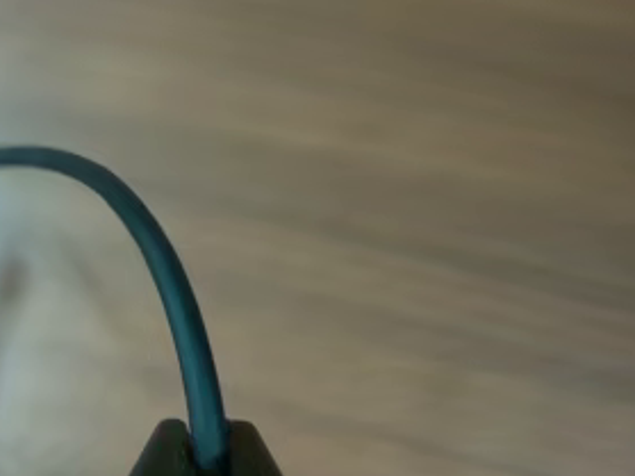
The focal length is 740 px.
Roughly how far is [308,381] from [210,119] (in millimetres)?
165

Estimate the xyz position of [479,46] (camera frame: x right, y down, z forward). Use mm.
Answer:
(100, -121, 478)

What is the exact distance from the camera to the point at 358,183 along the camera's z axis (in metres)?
0.442

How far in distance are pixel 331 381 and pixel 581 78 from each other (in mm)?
244

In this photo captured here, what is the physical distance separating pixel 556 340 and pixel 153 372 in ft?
0.715

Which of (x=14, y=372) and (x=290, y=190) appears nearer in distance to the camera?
(x=14, y=372)

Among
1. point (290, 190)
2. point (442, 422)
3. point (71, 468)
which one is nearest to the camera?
point (71, 468)

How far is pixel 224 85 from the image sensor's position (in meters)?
0.454

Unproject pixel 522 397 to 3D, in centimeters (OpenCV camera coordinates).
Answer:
(10.5, 8.3, 41.4)

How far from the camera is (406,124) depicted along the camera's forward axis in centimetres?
45.6

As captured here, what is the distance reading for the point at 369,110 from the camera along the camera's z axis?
0.458m

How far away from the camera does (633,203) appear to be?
0.454m

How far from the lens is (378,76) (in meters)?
0.465

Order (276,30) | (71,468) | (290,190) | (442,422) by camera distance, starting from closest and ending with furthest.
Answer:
(71,468), (442,422), (290,190), (276,30)

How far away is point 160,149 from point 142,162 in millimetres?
14

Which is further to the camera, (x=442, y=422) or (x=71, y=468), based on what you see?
(x=442, y=422)

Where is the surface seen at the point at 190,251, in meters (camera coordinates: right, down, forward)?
(-0.074, 0.008, 0.420)

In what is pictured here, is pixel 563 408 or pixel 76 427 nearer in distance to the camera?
pixel 76 427

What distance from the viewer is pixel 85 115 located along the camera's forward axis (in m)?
0.439

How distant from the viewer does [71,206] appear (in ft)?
1.381

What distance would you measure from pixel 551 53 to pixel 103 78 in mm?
282

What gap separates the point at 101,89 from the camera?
0.445 metres

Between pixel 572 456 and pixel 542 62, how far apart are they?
0.232 metres
